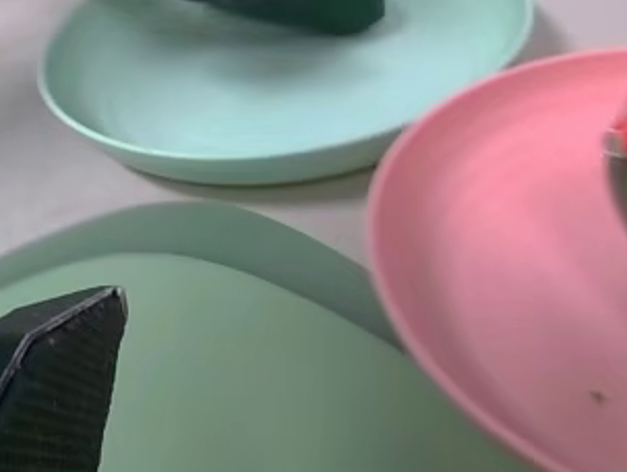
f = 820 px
Prompt: For the log: distance between pixel (284, 421) and pixel (257, 309)?
A. 40 mm
B. 20 mm
C. 77 mm
D. 11 mm
Response: A. 40 mm

Prompt: I'm trying to tell which is farther from the camera, pixel (67, 338) or pixel (257, 309).
A. pixel (257, 309)
B. pixel (67, 338)
Response: A. pixel (257, 309)

Prompt: What's the range from the camera to pixel (284, 421)?
A. 124 mm
B. 199 mm
Response: B. 199 mm

Prompt: As seen in the photo, which lies farther from the camera: pixel (292, 90) or pixel (303, 224)?
A. pixel (292, 90)
B. pixel (303, 224)
Response: A. pixel (292, 90)

Prompt: Distance of pixel (156, 228) from the lens?
A. 267 mm
B. 155 mm
C. 795 mm
D. 461 mm
Response: A. 267 mm

Prompt: Can you tell if pixel (363, 112) is more than 100 mm away from the camera?
A. Yes
B. No
Response: A. Yes

